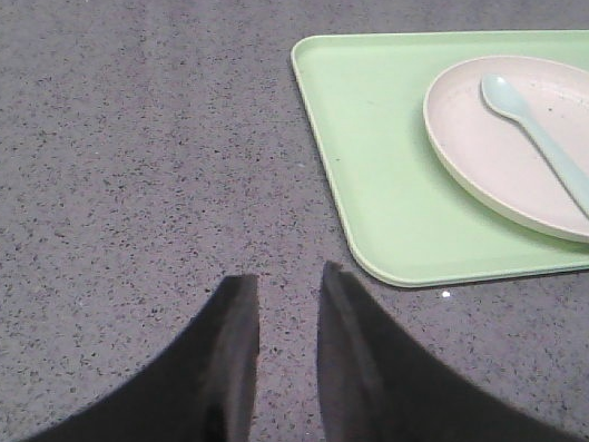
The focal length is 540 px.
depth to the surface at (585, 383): 31.3 cm
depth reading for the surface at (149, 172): 38.0 cm
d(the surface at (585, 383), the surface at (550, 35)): 36.9 cm
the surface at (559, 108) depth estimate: 46.5 cm
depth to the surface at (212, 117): 42.4 cm
